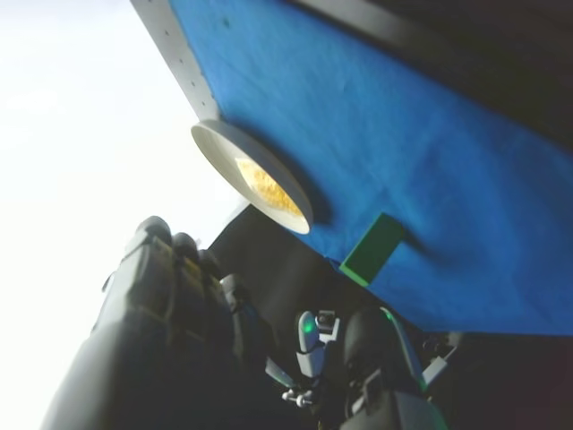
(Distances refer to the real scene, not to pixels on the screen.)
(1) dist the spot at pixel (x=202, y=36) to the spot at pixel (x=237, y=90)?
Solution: approximately 4.3 cm
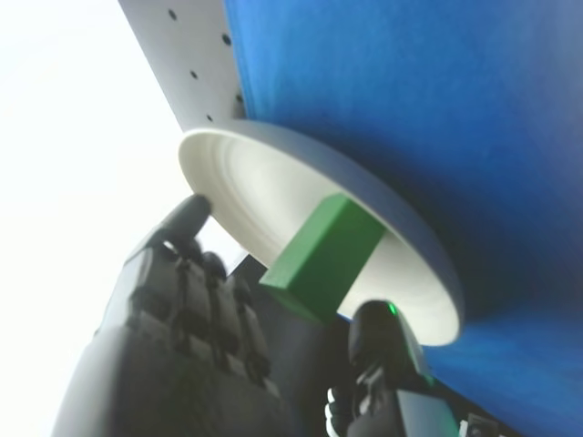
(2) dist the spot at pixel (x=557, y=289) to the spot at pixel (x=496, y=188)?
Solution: approximately 4.9 cm
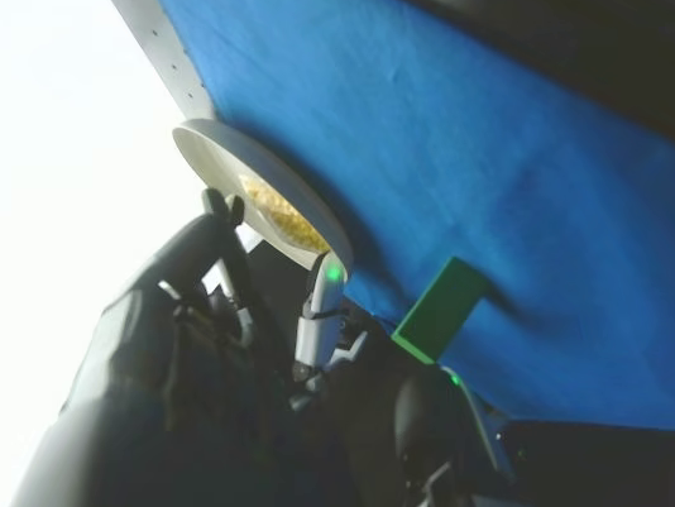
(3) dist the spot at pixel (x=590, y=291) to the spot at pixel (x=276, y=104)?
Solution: approximately 16.4 cm
